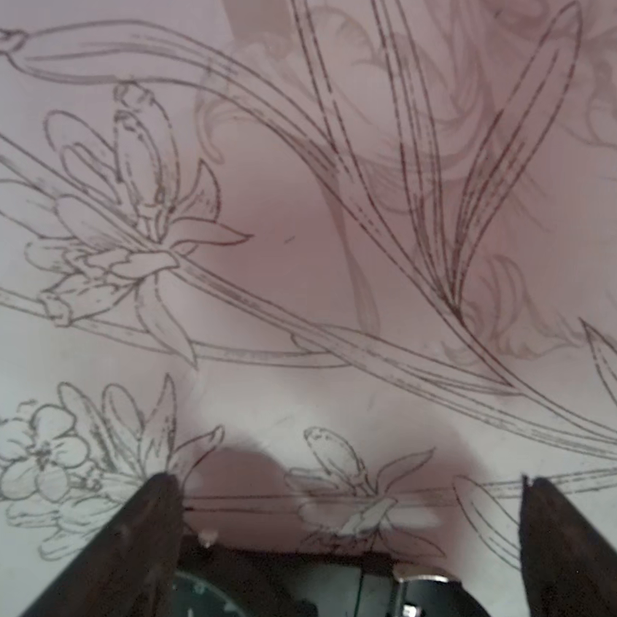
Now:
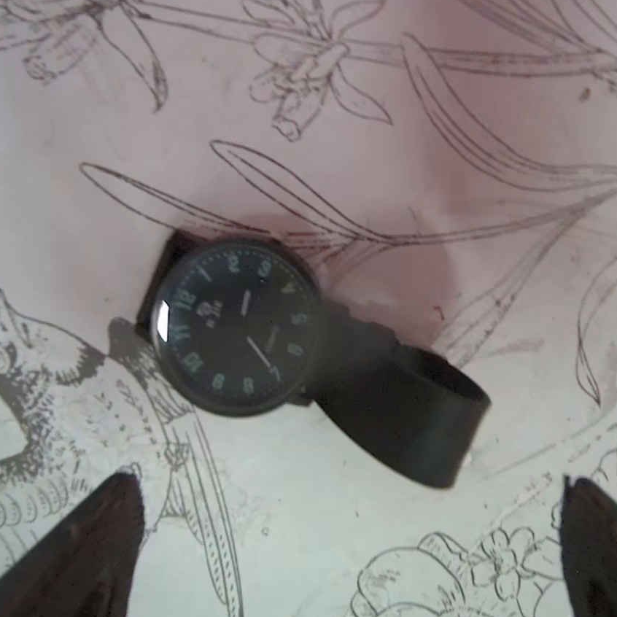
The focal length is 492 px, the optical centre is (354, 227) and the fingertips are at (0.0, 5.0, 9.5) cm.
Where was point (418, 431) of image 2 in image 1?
out of view
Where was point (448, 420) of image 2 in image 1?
out of view
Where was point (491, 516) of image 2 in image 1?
out of view
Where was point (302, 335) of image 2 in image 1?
out of view
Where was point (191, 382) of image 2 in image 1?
out of view
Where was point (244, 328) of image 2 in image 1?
out of view
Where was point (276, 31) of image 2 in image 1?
[320, 498]
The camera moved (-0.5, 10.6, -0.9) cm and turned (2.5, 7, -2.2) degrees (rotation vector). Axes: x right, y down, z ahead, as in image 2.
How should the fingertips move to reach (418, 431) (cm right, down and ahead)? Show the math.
In image 1: out of view, so can't triangulate
Depth by eye ≈ 10.6 cm
Right of the camera ≈ 1.4 cm
Down from the camera ≈ 4.1 cm
Offset = (right, down, depth) - fingertips = (1.4, 4.1, 10.6) - (0.0, 5.0, 9.5) = (1.4, -0.9, 1.1) cm
Between the fingers? maybe
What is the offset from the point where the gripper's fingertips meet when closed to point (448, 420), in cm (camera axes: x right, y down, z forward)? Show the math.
In image 1: out of view, so can't triangulate
Depth by eye ≈ 10.6 cm
Right of the camera ≈ 2.0 cm
Down from the camera ≈ 3.9 cm
Offset = (right, down, depth) - fingertips = (2.0, 3.9, 10.6) - (0.0, 5.0, 9.5) = (2.0, -1.1, 1.1) cm
Between the fingers? maybe
